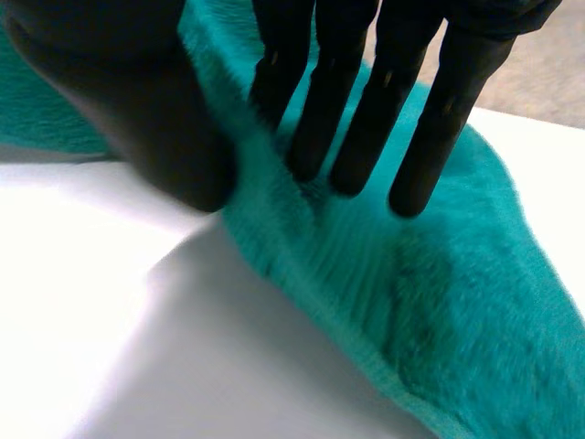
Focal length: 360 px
Find the depth of the surface at (522, 111). Give it in meters. Answer: About 0.611 metres
Find the depth of the surface at (571, 105). Give it in meters. Answer: About 0.584 metres
need distance the surface at (561, 69) to the surface at (571, 105)
Give it in meters. Answer: About 0.062 metres
Say how far the surface at (522, 111) is from the surface at (539, 73). Give it in meters. Answer: About 0.061 metres
What depth does the camera see the surface at (561, 69) at, in meters? Answer: About 0.569 metres
Could you estimate how far the surface at (539, 73) is from the camera, in meters? Answer: About 0.581 metres
